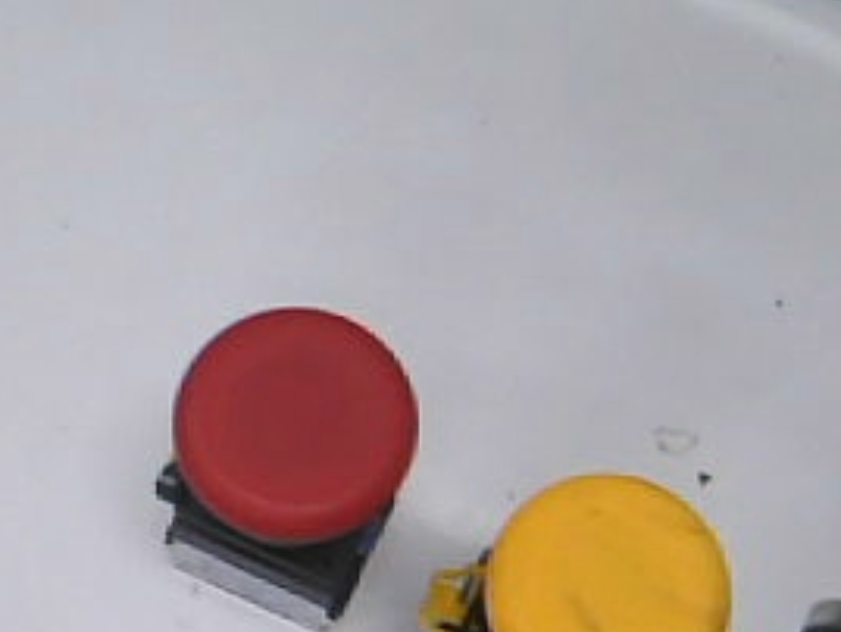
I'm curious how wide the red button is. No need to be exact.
The red button: about 37 mm.
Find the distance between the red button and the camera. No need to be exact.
It's roughly 238 mm from the lens.
